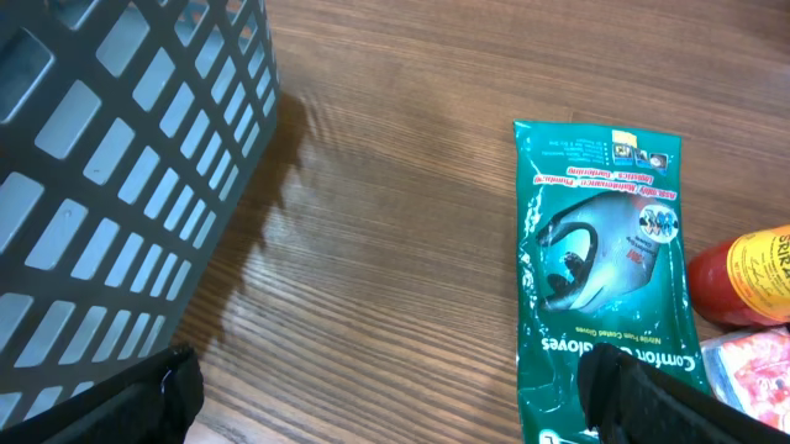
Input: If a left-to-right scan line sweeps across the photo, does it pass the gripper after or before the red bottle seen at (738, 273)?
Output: before
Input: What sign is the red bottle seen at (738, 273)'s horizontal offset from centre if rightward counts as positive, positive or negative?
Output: positive
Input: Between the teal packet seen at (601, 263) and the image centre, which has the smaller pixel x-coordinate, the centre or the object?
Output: the centre
